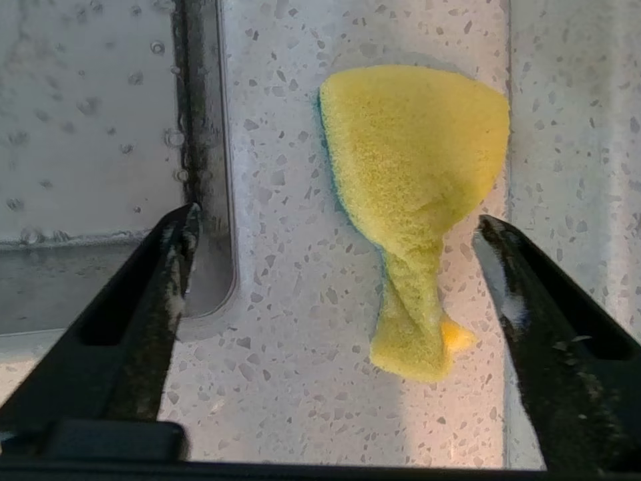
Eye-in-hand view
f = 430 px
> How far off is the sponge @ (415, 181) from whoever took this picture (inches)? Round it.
5 in
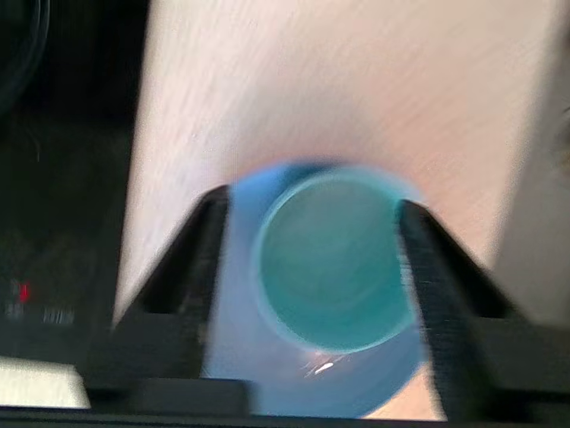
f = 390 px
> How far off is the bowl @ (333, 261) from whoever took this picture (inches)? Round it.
12 in
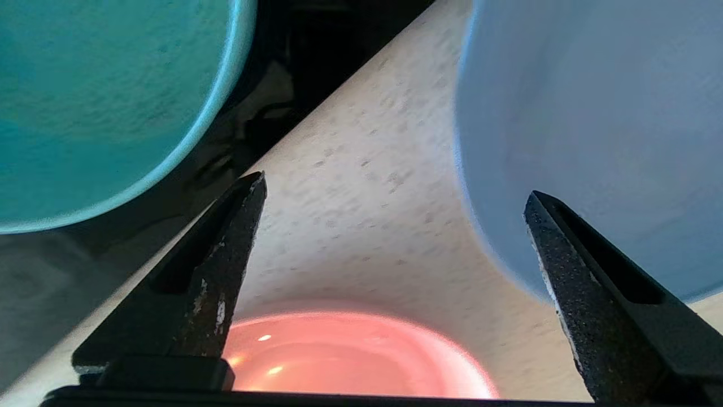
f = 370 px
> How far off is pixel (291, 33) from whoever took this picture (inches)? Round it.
5 in
